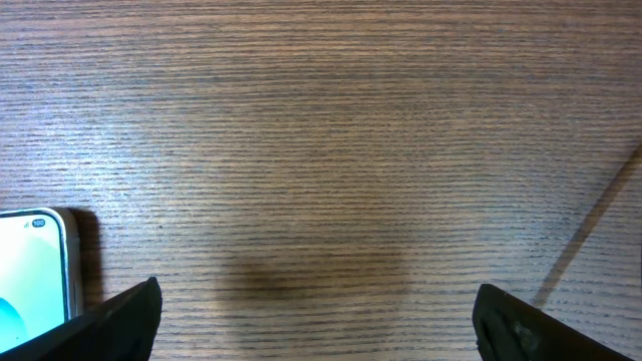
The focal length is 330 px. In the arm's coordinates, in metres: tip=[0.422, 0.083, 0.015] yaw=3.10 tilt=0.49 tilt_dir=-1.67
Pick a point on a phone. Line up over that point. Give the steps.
Phone: pixel (41, 292)
Where the gripper would land: (315, 278)
Gap right in the image ≈ -0.094 m
Gap up in the image ≈ -0.004 m
Image right, in the arm's axes = (cos(yaw), sin(yaw)) = (cos(3.10), sin(3.10)) = (-0.999, 0.042)
Image up, in the arm's axes = (-sin(yaw), cos(yaw)) = (-0.042, -0.999)
Move = gap right · image right + gap up · image up = -0.094 · (-0.999, 0.042) + (-0.004) · (-0.042, -0.999) = (0.094, 0.000) m
New position = tip + move = (0.422, 0.083) + (0.094, 0.000) = (0.516, 0.083) m
Length of the move = √(0.094² + 0.000²) = 0.094 m
Lined up already (within 0.02 m)? 0.094 ≥ 0.02, so no
